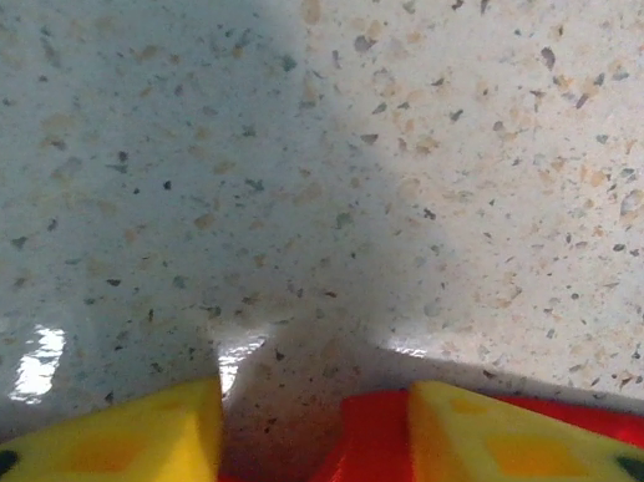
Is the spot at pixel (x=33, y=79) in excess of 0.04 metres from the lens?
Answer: yes
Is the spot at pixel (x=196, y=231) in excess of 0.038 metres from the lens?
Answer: yes
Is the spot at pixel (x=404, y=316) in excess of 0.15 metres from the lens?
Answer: no
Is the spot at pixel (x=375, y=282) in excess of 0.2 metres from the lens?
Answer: no
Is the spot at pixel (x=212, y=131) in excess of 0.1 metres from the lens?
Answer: no
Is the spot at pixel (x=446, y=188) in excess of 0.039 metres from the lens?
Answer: yes
